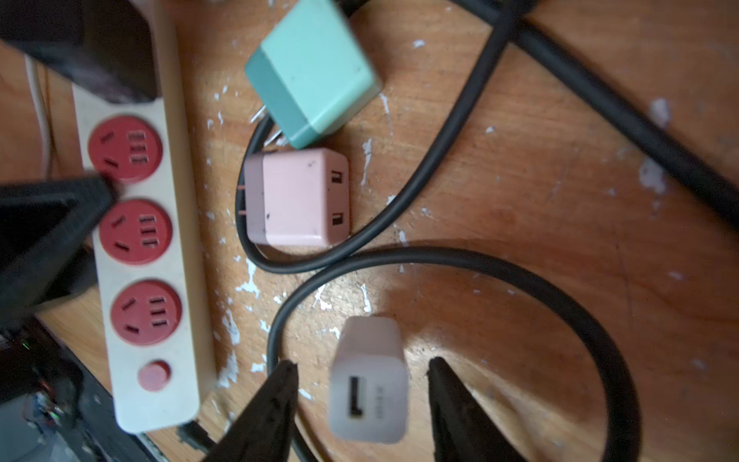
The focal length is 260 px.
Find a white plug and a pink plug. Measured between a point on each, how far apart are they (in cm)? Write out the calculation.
White plug: pixel (368, 380), depth ≈ 8.4 cm
Pink plug: pixel (295, 198), depth ≈ 11.3 cm
Difference across the image ≈ 6.6 cm
Depth difference = 11.3 - 8.4 = 2.9 cm
Straight-line distance = √(difference across the image² + depth difference²) = √(6.6² + 2.9²) = 7.2 cm
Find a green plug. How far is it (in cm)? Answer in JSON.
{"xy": [311, 71], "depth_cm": 10.2}
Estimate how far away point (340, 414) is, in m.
0.09
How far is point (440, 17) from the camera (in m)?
0.11
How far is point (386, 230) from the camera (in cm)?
12.4
